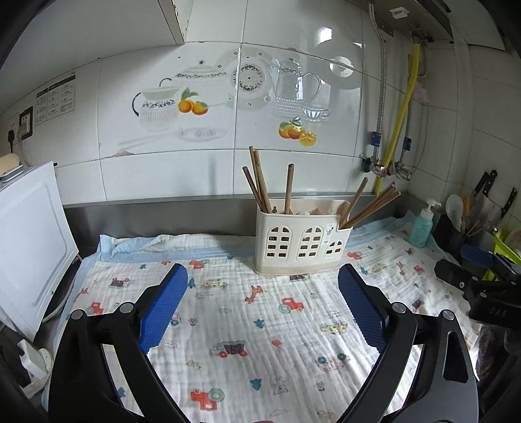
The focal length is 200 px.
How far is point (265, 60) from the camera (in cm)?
35.1
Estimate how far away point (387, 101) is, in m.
0.458
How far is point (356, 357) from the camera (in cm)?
22.3
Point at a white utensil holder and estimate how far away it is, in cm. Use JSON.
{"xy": [292, 244], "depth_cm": 36.6}
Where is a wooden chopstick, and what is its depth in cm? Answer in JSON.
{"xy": [252, 182], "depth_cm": 29.6}
